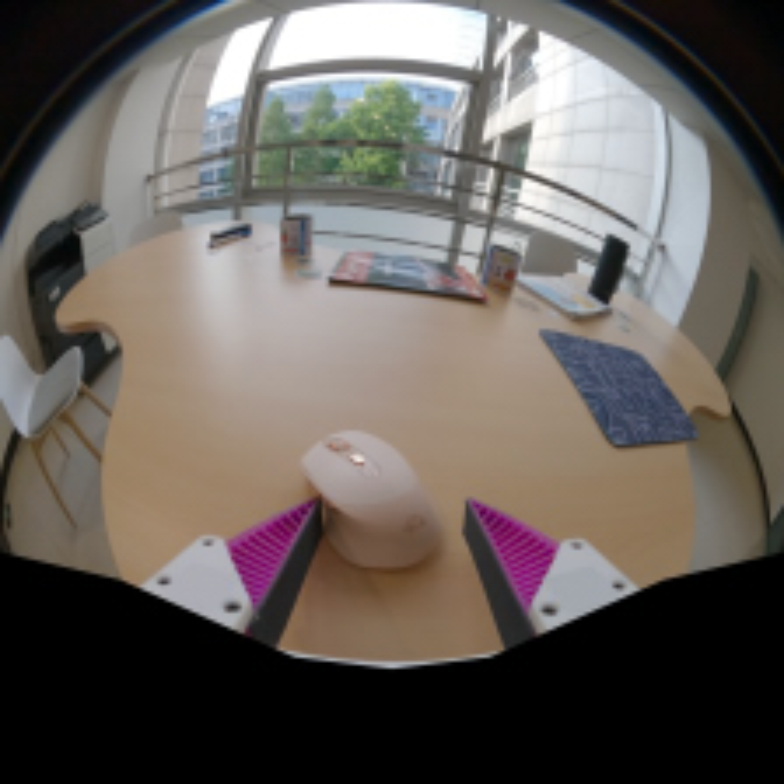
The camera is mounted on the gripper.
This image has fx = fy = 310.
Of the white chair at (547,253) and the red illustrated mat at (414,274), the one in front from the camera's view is the red illustrated mat.
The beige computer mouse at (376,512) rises 4.4 centimetres from the work surface.
